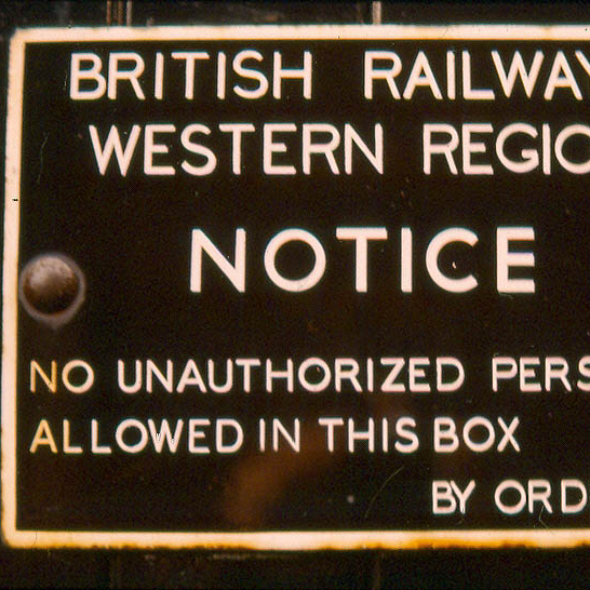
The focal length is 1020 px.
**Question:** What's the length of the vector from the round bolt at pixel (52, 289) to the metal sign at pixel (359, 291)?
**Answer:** Somewhere around 117 millimeters.

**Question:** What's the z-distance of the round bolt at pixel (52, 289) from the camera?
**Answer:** Roughly 389 millimeters.

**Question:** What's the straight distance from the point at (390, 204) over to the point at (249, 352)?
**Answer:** That's roughly 78 millimeters.

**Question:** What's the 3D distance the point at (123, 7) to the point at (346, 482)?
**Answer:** About 217 millimeters apart.

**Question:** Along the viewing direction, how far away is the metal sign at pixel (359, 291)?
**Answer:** Maybe 391 millimeters.

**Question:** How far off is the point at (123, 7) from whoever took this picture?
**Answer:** The camera is 426 millimeters from the point at (123, 7).

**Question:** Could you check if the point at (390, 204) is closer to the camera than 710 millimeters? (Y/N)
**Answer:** Y

